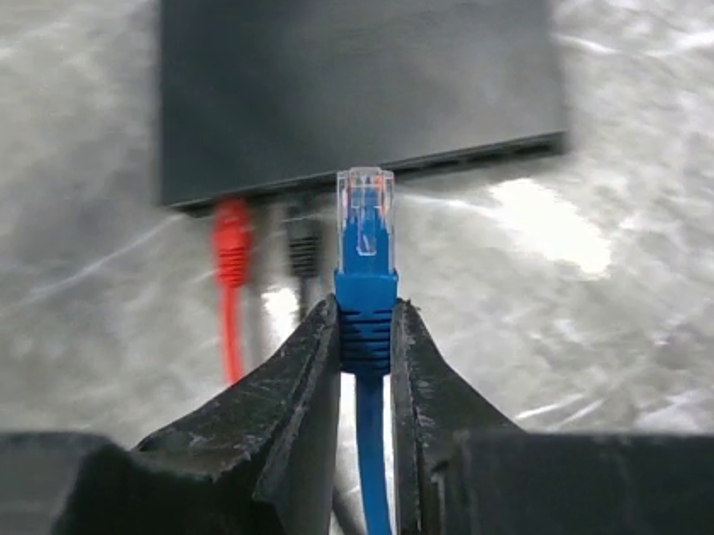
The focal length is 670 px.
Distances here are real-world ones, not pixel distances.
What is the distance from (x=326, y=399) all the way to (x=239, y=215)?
16.5cm

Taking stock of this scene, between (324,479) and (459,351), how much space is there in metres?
0.14

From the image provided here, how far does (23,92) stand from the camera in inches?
13.21

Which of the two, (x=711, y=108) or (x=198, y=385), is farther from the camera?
(x=198, y=385)

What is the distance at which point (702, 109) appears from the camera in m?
0.23

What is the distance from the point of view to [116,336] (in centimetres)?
29.7

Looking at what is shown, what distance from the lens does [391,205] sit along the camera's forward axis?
0.450ft

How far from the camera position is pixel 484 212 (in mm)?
249

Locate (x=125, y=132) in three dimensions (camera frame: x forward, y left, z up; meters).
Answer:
(0.310, 0.106, 0.063)

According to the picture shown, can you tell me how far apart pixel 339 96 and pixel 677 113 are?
12.2cm

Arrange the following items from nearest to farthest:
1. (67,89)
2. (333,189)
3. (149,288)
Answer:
(333,189) → (149,288) → (67,89)

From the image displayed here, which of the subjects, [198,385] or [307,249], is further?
[198,385]

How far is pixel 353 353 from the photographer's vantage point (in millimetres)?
142

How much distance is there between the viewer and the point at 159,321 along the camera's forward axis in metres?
0.29

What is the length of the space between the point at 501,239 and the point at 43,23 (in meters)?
0.26

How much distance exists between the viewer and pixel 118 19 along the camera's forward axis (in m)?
0.32

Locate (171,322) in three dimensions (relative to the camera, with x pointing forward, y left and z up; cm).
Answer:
(28.8, 7.8, -2.3)

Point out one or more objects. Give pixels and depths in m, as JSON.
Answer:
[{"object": "red plug", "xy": [230, 242], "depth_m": 0.263}, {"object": "black plug", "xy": [302, 241], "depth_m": 0.255}, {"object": "blue plug", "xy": [365, 215], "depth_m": 0.136}]
